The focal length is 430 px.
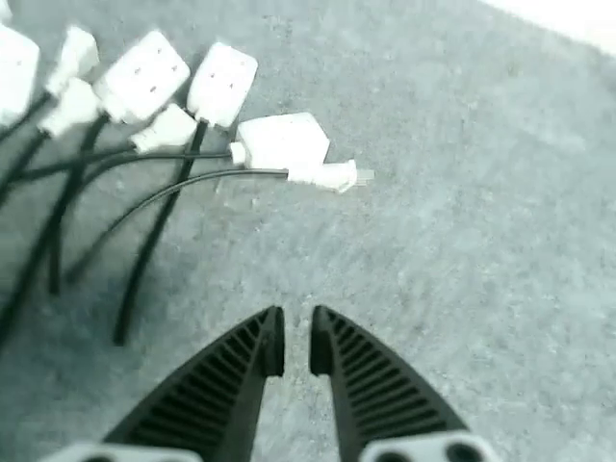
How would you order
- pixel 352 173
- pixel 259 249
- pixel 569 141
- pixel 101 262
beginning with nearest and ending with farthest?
pixel 101 262
pixel 259 249
pixel 352 173
pixel 569 141

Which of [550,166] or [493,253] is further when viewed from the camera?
[550,166]

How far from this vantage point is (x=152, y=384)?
0.604ft

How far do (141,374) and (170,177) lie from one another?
0.095 metres

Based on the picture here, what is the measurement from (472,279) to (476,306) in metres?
0.015

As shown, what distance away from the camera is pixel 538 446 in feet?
0.741

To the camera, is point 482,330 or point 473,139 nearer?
point 482,330

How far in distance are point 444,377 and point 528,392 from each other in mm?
52

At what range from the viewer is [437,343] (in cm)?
22.9

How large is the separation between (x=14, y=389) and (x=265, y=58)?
21.2 cm

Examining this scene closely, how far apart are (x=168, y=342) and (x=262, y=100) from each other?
14.3 cm

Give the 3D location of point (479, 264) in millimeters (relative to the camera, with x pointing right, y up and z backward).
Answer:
(94, -19, -255)

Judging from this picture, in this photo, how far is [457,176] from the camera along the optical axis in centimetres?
27.4

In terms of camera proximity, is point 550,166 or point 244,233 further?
point 550,166

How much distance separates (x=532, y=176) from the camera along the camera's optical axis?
29.6 cm

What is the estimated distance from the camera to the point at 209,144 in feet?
0.770

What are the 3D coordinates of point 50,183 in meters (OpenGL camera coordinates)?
(-0.125, 0.023, -0.203)

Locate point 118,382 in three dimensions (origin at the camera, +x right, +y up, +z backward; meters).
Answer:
(-0.083, -0.063, -0.181)

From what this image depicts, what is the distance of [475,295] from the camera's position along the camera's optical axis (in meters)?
0.246

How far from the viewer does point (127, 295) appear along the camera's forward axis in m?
0.193

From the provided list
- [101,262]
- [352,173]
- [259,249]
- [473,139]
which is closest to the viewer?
[101,262]

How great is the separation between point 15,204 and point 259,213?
0.356 feet

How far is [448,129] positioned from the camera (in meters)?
0.287
